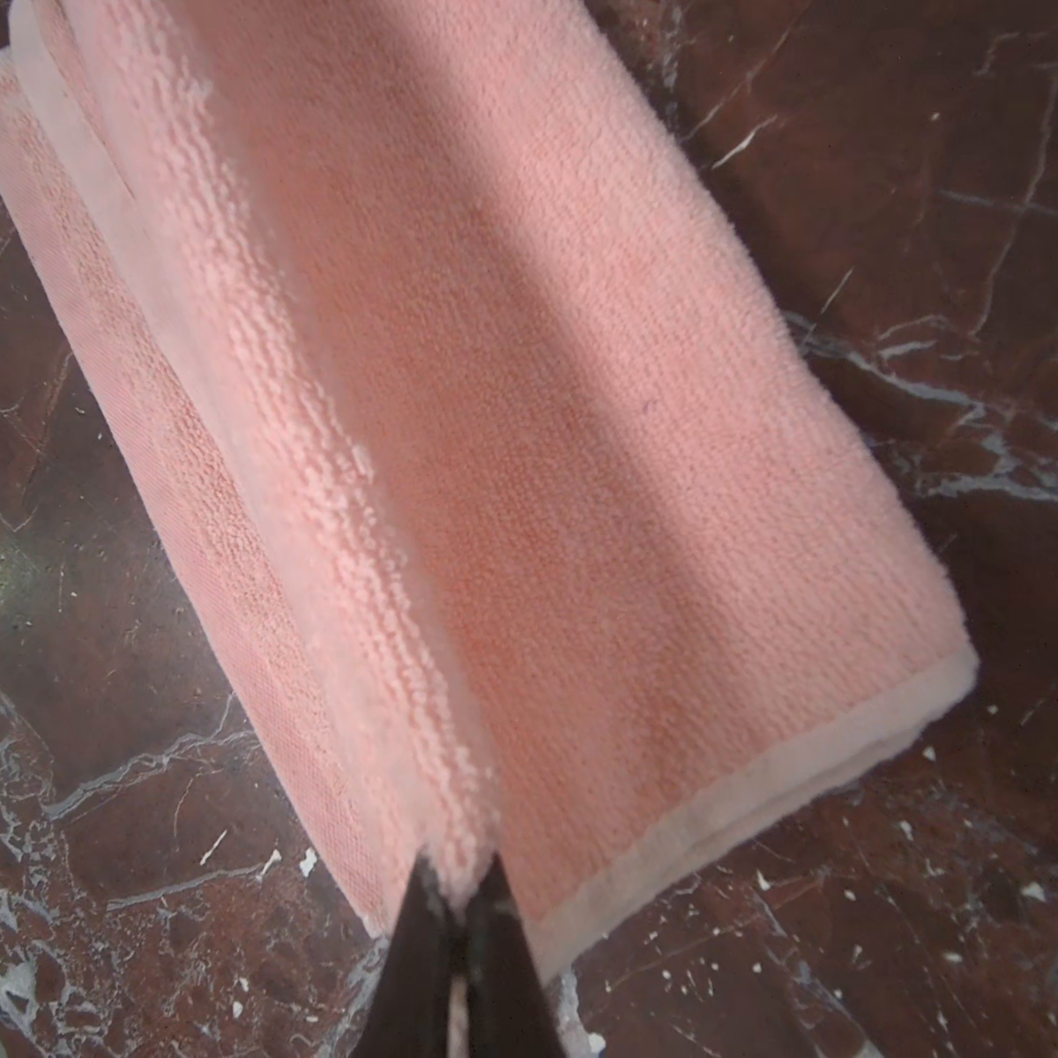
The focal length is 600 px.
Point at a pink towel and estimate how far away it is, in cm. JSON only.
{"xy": [556, 567], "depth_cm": 14.9}
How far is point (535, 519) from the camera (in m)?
0.15
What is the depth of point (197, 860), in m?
0.21
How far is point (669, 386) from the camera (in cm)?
15.2
